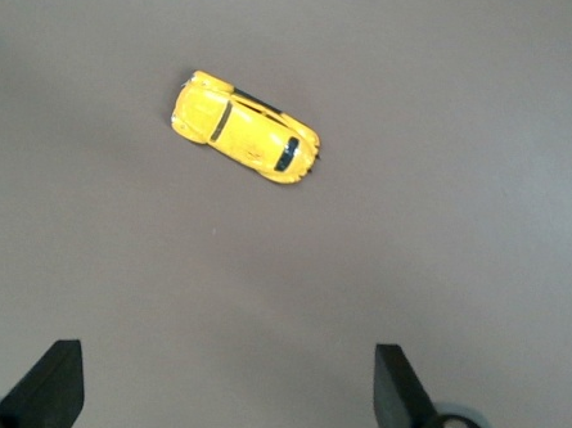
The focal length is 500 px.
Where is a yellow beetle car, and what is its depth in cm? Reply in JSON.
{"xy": [215, 113], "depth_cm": 33.1}
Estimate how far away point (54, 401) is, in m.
0.13
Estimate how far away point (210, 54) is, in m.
0.35
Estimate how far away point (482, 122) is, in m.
0.35
